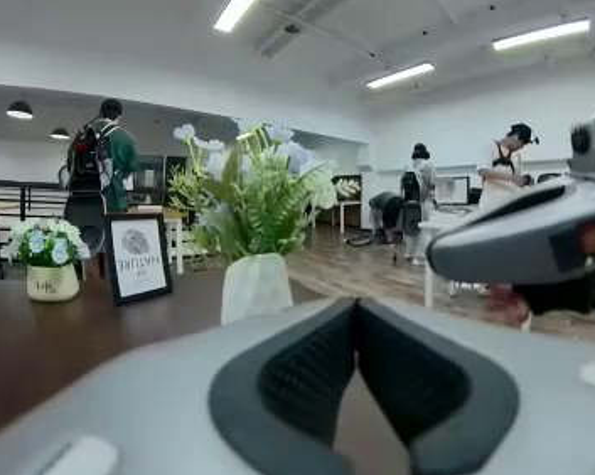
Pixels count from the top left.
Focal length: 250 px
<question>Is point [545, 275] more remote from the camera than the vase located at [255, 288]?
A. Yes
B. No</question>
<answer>B</answer>
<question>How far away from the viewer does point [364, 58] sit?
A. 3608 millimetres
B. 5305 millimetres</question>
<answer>A</answer>
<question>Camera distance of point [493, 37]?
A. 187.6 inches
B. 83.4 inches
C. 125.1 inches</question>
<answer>B</answer>
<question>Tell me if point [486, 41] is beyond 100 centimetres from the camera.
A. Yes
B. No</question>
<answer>A</answer>
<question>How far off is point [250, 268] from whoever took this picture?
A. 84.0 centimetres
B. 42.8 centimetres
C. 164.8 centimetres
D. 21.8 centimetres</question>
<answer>D</answer>
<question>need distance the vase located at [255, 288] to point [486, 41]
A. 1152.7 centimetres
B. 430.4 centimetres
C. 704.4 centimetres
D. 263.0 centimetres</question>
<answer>B</answer>
